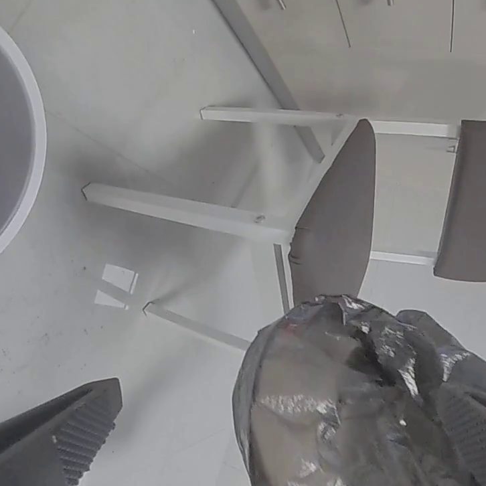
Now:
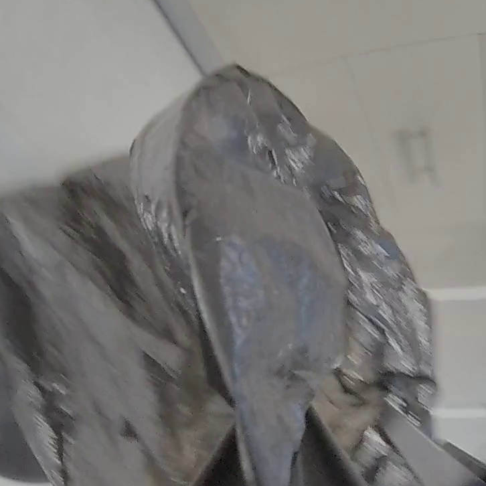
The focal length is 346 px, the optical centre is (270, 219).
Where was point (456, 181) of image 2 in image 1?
[414, 5]
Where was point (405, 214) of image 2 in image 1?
[358, 42]
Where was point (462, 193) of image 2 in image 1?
[421, 21]
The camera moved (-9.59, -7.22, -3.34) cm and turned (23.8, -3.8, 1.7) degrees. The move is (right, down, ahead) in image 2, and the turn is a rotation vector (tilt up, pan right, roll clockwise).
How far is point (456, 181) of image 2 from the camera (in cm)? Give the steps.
Match in image 1: (414, 5)
Lens distortion: too large to triangulate
Estimated depth ≈ 68.0 cm
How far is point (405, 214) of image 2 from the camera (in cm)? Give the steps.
Match in image 1: (358, 42)
Lens distortion: too large to triangulate
Estimated depth ≈ 82.2 cm
